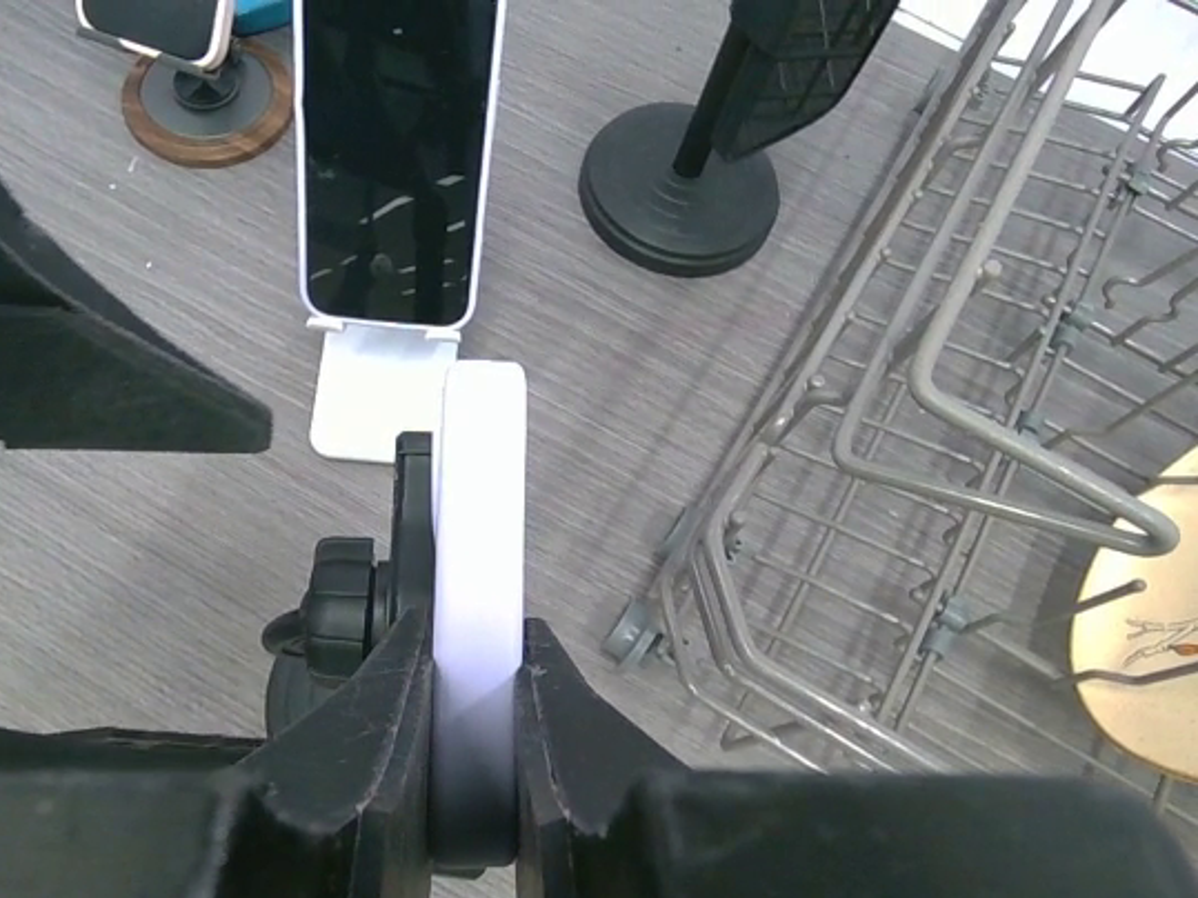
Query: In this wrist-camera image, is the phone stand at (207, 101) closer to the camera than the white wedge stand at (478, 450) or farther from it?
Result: farther
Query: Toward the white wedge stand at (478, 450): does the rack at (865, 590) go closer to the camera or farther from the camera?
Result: closer
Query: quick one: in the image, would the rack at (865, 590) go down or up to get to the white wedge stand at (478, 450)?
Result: up
